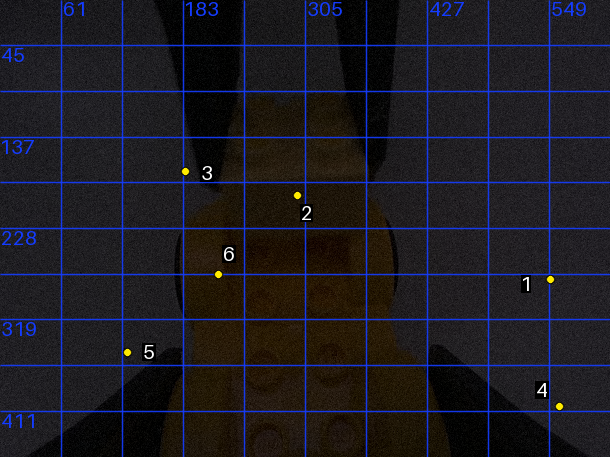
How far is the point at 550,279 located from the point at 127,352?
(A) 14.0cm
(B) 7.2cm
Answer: A
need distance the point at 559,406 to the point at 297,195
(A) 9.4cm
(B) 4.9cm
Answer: A
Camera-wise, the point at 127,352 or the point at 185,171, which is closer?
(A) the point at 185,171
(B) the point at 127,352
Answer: B
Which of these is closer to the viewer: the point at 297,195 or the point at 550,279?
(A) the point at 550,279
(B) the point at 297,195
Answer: B
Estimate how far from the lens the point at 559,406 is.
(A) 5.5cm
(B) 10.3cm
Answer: B
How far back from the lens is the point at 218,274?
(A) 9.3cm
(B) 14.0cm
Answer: A
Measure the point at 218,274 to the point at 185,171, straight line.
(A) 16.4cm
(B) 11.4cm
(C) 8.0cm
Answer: C
